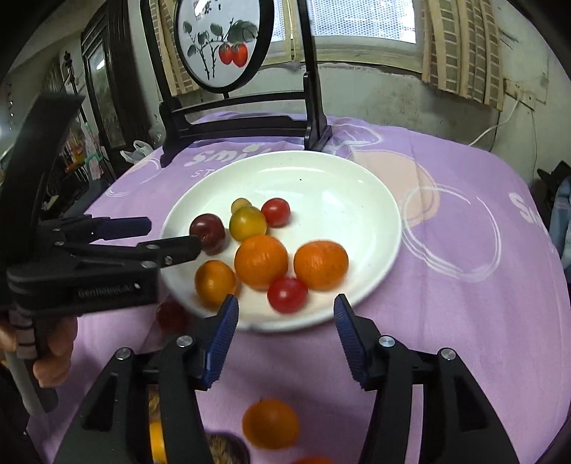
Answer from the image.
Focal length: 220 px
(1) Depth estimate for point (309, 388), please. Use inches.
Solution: 5.3 in.
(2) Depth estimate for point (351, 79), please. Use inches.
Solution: 27.2 in.
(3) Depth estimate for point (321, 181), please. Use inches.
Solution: 10.9 in.
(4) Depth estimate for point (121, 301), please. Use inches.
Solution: 3.2 in.
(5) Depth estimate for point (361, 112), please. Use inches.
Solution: 31.1 in.
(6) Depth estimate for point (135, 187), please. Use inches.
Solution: 14.6 in.
